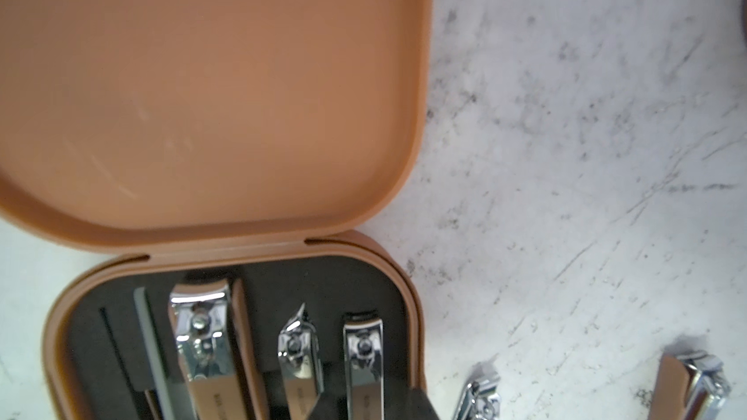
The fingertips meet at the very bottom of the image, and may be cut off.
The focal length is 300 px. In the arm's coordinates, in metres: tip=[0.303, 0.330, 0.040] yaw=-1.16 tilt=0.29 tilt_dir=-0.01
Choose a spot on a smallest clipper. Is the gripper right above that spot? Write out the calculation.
Smallest clipper: at (366, 347)
Going straight down, the gripper lands at: (369, 395)
Gap right in the image ≈ 0.000 m
Gap up in the image ≈ 0.017 m
Image right, in the arm's axes = (cos(yaw), sin(yaw)) = (cos(-1.16), sin(-1.16)) = (0.399, -0.917)
Image up, in the arm's axes = (-sin(yaw), cos(yaw)) = (0.917, 0.399)
Move = gap right × image right + gap up × image up = 0.000 × (0.399, -0.917) + 0.017 × (0.917, 0.399) = (0.016, 0.007) m
New position = tip + move = (0.303, 0.330) + (0.016, 0.007) = (0.319, 0.337) m
Distance to move = √(0.016² + 0.007²) = 0.017 m
Lined up (within 0.02 m)? 0.017 < 0.02, so yes
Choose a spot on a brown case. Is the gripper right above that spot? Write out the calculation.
Brown case: at (60, 347)
Going straight down, the gripper lands at: (369, 395)
Gap right in the image ≈ -0.088 m
Gap up in the image ≈ 0.024 m
Image right, in the arm's axes = (cos(yaw), sin(yaw)) = (cos(-1.16), sin(-1.16)) = (0.399, -0.917)
Image up, in the arm's axes = (-sin(yaw), cos(yaw)) = (0.917, 0.399)
Move = gap right × image right + gap up × image up = -0.088 × (0.399, -0.917) + 0.024 × (0.917, 0.399) = (-0.013, 0.090) m
New position = tip + move = (0.303, 0.330) + (-0.013, 0.090) = (0.290, 0.420) m
Distance to move = √((-0.013)² + 0.090²) = 0.091 m
Lined up (within 0.02 m)? 0.091 ≥ 0.02, so no
